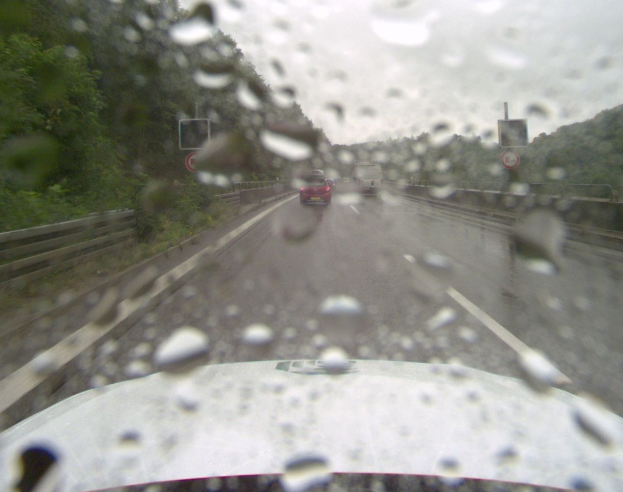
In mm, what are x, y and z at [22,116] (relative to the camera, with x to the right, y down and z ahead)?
(-6404, -2847, 10587)

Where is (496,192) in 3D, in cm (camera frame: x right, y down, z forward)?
(727, -211, 1935)

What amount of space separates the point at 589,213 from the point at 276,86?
10846mm

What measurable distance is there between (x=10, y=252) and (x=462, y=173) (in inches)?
666

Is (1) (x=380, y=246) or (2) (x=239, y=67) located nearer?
(1) (x=380, y=246)

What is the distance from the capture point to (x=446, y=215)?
19943 millimetres

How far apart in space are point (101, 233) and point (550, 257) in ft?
53.6

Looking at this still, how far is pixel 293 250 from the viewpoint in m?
10.3

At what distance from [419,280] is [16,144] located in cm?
968

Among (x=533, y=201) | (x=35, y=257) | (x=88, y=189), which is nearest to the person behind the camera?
(x=35, y=257)

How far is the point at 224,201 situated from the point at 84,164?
17.3 ft

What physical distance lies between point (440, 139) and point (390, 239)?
29.5 feet

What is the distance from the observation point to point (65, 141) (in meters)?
12.6

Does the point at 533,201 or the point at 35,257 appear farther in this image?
the point at 533,201

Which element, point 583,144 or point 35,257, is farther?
point 583,144

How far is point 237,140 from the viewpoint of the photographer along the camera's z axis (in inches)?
698

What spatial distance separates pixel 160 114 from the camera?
17.1 m

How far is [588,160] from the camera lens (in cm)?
1789

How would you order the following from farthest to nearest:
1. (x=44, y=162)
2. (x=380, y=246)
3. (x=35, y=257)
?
1. (x=44, y=162)
2. (x=380, y=246)
3. (x=35, y=257)

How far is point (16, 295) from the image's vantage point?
19.5 feet

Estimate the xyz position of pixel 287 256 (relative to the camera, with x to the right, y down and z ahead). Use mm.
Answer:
(-469, 162, 9593)

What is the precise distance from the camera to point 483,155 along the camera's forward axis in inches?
759

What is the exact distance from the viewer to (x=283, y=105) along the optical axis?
57.4ft
